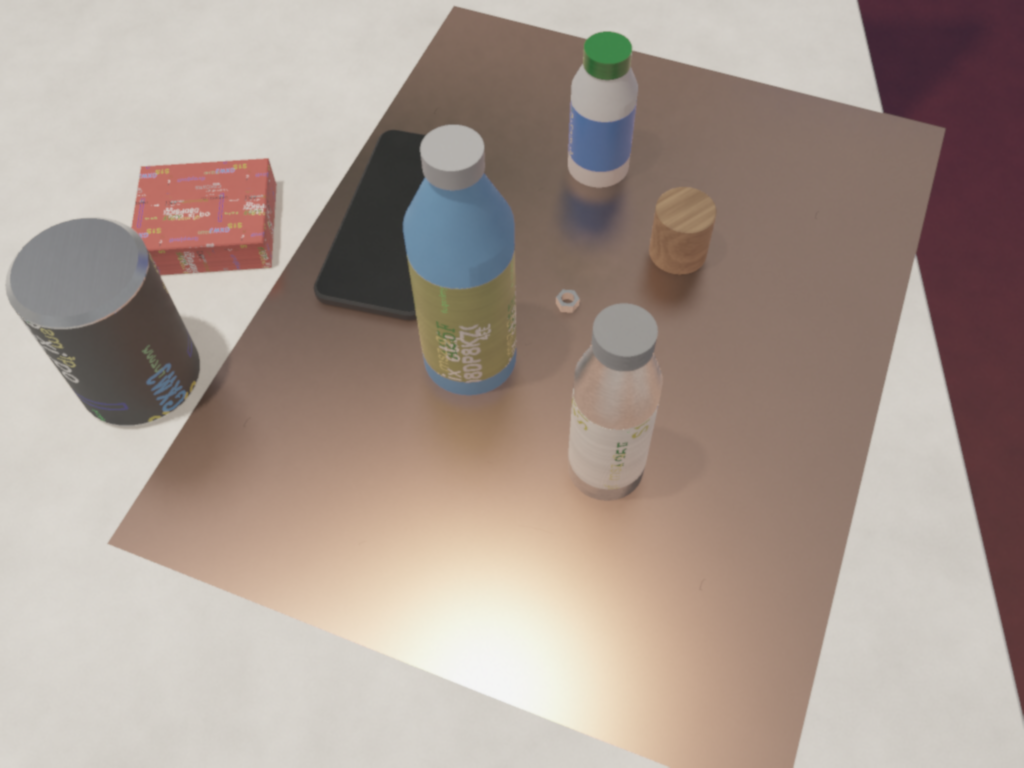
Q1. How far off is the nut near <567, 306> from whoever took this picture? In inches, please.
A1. 25.3

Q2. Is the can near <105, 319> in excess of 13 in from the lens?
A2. Yes

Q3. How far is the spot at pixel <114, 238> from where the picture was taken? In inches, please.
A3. 21.4

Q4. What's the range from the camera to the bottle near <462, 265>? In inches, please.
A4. 20.1

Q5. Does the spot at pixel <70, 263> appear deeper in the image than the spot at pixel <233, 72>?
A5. No

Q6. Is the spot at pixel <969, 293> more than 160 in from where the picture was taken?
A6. No

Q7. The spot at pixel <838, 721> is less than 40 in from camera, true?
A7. Yes

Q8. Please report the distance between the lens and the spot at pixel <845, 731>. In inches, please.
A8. 20.1

